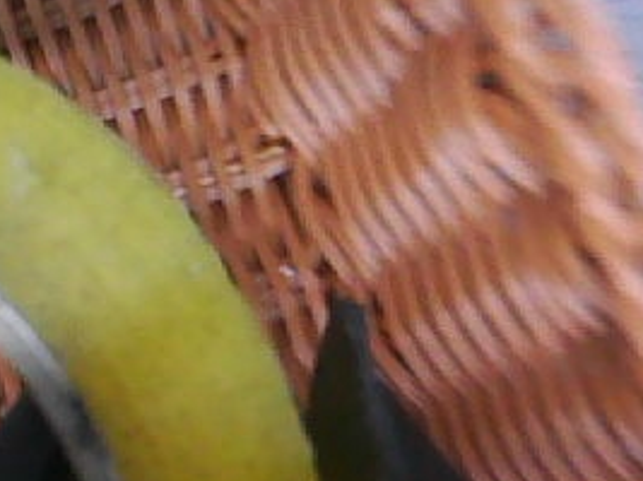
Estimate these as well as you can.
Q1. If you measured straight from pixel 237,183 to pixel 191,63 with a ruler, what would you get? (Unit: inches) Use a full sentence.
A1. Going straight from pixel 237,183 to pixel 191,63 covers 0.9 inches.

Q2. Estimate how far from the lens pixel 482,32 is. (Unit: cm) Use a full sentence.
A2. From the viewpoint of this photo, pixel 482,32 is 15.4 centimeters away.

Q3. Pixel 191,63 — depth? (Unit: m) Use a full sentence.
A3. From where the picture was taken, pixel 191,63 is about 0.201 meters away.

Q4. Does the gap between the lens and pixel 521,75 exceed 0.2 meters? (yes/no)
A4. no

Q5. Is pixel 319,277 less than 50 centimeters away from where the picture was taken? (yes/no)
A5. yes

